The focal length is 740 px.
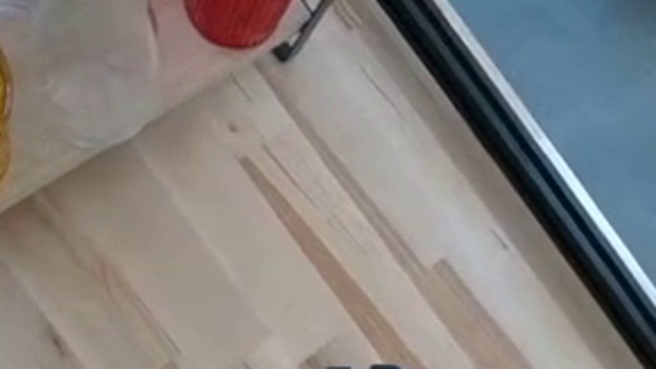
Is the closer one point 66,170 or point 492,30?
point 66,170

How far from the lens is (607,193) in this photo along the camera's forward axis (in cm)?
160.6

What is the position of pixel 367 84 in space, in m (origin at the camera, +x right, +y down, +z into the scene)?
(0.024, -0.060, 0.468)

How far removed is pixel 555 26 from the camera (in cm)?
168.3

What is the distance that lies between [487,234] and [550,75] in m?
1.26

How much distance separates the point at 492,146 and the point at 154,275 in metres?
0.23

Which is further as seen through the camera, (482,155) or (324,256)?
(482,155)

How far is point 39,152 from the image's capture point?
13.47 inches

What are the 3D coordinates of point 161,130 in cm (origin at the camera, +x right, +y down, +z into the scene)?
(-9.4, -3.0, 41.6)

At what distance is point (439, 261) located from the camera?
44.9cm

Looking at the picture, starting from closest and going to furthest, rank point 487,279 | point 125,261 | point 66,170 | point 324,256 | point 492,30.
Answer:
point 66,170 → point 125,261 → point 324,256 → point 487,279 → point 492,30

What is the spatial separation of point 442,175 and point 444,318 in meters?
0.09

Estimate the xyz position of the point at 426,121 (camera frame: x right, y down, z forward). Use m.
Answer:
(0.061, -0.038, 0.474)

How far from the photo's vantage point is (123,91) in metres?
0.33

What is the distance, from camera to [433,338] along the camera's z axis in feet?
1.42

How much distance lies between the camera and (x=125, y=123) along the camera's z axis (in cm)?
36.0

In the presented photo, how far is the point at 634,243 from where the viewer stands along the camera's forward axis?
1.60 meters

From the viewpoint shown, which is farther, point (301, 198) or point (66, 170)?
point (301, 198)

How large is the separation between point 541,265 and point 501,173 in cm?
6.5

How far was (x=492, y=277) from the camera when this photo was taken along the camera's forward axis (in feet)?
1.50

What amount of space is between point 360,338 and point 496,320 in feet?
0.30

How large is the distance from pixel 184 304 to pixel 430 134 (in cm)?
18.9

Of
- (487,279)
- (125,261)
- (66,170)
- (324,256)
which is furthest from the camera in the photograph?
(487,279)
